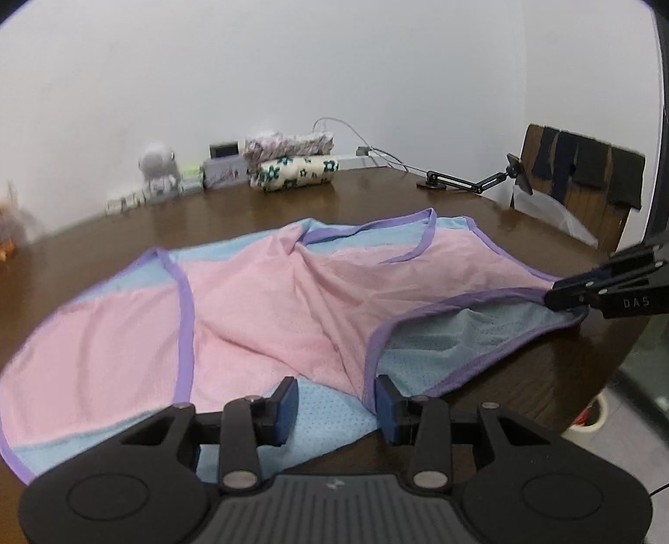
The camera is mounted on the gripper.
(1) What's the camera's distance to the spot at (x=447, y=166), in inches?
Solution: It's roughly 36.8 inches from the lens.
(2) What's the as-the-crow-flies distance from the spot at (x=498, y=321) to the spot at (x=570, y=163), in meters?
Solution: Close to 0.732 meters.
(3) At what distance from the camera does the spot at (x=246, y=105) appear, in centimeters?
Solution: About 67.1 centimeters from the camera.
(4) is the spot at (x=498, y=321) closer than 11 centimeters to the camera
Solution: nope
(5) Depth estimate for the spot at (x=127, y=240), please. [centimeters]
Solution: Estimated at 41.7 centimeters.
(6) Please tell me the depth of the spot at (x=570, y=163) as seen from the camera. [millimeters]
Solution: Its depth is about 643 millimeters.
